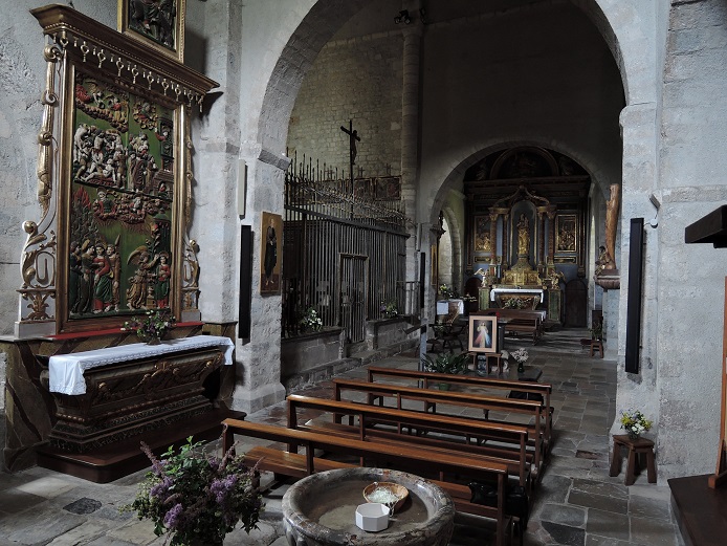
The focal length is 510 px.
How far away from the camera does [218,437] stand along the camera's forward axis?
5.43 metres

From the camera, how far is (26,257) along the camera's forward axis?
4375 millimetres

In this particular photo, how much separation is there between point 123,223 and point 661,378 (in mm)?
5213

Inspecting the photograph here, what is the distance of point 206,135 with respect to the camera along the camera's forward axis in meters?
6.37

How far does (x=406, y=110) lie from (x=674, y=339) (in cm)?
1063

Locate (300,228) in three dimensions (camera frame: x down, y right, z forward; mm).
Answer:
(-776, -1117, 9031)

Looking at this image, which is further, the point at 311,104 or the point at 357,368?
the point at 311,104

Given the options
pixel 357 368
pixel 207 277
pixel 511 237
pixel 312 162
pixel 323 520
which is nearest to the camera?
pixel 323 520

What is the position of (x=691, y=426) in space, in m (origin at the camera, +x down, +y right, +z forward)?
(1.21, 2.59, 4.04)

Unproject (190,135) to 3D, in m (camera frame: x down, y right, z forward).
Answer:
(-1.64, -2.07, 6.11)

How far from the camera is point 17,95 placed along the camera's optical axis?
4398 millimetres

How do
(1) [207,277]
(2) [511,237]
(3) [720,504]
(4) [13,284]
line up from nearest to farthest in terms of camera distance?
(3) [720,504]
(4) [13,284]
(1) [207,277]
(2) [511,237]

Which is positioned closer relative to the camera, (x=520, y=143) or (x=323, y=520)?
(x=323, y=520)

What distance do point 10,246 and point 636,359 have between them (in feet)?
18.4

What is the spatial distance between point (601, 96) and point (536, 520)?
35.5 ft

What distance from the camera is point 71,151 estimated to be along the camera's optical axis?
15.5ft

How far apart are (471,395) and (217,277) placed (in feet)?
11.2

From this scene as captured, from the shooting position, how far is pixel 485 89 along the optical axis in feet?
42.3

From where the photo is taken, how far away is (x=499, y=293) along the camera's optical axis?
1798 cm

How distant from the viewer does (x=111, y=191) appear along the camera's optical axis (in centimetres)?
518

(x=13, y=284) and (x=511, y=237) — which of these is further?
(x=511, y=237)

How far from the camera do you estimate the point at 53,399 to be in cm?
456

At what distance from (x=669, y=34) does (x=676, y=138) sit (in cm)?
80
